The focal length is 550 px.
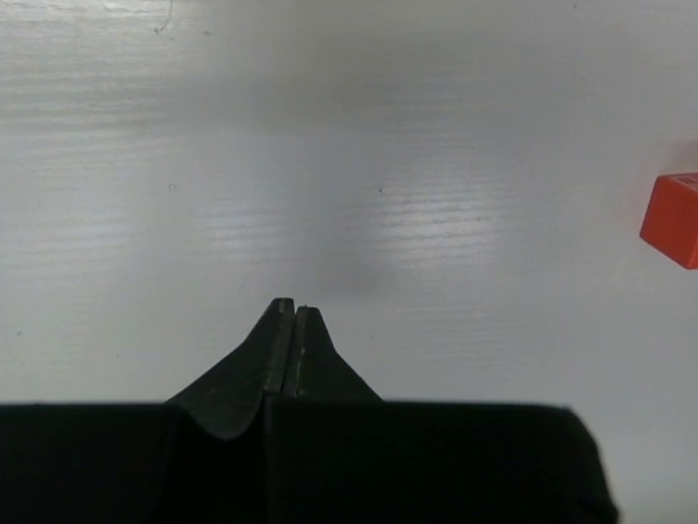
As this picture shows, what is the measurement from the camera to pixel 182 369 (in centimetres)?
23.5

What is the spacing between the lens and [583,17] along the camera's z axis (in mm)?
196

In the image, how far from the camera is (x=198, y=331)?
0.747 ft

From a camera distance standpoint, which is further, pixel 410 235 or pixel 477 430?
pixel 410 235

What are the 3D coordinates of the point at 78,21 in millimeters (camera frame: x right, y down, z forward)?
(-84, -75, 163)

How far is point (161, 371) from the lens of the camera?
0.768ft

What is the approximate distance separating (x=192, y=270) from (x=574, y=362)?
19.4 cm

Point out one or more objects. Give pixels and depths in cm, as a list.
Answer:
- table (288, 84): 18.6 cm

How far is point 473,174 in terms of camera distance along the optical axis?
0.22 m

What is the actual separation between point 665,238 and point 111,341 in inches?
9.26

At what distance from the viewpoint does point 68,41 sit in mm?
165

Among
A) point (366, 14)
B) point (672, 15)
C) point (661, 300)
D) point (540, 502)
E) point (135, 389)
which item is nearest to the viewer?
point (540, 502)

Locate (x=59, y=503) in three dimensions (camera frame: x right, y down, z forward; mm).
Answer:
(-16, 14, 30)

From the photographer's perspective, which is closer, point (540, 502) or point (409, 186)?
point (540, 502)

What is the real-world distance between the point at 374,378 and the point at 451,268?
2.56 inches

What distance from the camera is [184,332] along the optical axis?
0.744ft

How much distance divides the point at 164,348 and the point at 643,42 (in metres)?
0.22

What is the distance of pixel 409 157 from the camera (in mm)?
209
